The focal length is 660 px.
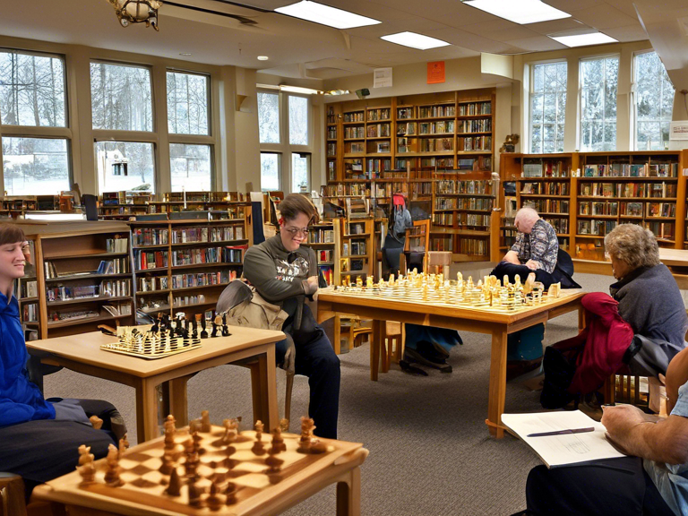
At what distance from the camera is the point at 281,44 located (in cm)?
1140

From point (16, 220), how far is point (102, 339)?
14.3ft

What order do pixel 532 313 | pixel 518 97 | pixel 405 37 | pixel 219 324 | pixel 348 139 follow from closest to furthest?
pixel 219 324 < pixel 532 313 < pixel 405 37 < pixel 518 97 < pixel 348 139

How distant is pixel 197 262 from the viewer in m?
8.47

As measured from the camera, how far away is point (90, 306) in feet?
23.1

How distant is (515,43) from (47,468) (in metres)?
11.0

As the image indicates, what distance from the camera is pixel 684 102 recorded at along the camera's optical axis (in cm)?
1115

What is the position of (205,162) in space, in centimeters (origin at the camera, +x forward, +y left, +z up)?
(1454, 300, 207)

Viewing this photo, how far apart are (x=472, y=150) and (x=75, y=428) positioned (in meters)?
12.5

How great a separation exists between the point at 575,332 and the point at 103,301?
482 cm

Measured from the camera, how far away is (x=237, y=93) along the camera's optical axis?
14.2 m

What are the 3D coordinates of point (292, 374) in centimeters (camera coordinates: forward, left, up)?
(374, 29, -65)

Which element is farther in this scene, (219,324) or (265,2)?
(265,2)

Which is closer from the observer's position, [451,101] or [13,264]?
[13,264]

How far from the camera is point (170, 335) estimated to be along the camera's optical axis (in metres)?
3.01

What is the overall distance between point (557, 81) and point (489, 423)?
10.9 m

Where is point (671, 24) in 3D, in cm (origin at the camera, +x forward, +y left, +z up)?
(926, -463, 330)

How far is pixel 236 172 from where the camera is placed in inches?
571

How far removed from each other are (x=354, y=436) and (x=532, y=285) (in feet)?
4.96

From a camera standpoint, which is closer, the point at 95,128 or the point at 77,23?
the point at 77,23

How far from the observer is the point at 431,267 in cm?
520

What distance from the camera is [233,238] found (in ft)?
28.6

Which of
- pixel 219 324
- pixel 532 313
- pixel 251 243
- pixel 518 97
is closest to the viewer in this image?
pixel 219 324
